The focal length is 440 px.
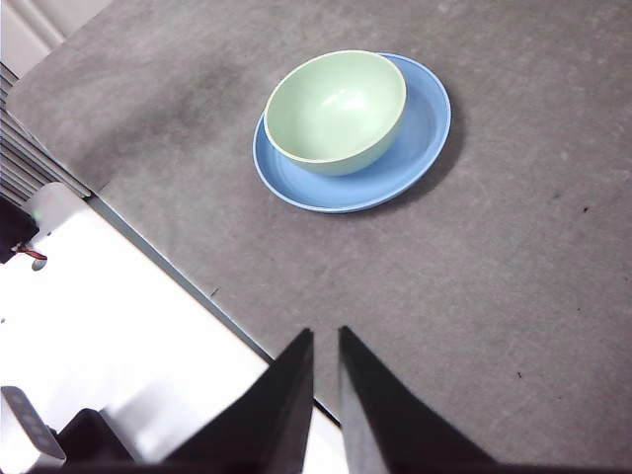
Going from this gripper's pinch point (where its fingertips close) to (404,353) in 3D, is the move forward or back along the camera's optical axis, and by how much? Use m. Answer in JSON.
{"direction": "forward", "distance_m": 0.223}

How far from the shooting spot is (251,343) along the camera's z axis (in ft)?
1.277

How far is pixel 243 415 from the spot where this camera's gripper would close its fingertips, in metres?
0.047

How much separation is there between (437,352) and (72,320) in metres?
0.350

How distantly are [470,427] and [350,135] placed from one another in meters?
0.287

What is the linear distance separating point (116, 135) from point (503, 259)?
0.474 metres

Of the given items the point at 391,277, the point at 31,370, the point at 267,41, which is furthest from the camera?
the point at 267,41

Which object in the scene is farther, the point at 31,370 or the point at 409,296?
the point at 31,370

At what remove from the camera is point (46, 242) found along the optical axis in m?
0.502

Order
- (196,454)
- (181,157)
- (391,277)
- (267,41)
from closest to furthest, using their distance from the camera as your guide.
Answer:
1. (196,454)
2. (391,277)
3. (181,157)
4. (267,41)

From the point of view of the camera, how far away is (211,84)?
562 mm

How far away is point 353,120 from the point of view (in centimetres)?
46.1

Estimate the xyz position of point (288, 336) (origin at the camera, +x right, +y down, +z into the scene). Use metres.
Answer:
(-0.030, 0.085, 0.378)

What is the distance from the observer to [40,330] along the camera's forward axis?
44.6cm

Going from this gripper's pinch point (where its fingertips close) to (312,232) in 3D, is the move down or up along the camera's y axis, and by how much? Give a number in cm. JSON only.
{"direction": "up", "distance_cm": 3.3}

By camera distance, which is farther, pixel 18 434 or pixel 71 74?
pixel 71 74

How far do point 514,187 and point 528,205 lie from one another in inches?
0.85

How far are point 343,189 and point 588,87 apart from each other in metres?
0.246

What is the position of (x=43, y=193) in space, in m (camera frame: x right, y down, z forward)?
(-0.339, -0.052, 0.542)

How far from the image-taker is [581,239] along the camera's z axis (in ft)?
1.154

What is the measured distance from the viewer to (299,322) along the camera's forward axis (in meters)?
0.381

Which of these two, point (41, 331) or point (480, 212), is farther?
point (41, 331)

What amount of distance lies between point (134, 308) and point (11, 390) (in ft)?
0.401

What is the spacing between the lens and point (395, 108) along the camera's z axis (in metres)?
0.410

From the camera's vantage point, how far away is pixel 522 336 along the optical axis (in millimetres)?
331

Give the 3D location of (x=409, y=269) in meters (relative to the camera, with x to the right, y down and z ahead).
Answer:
(0.072, 0.028, 0.376)

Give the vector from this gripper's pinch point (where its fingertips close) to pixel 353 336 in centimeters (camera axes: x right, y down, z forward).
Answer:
(0.7, -0.4, -0.8)
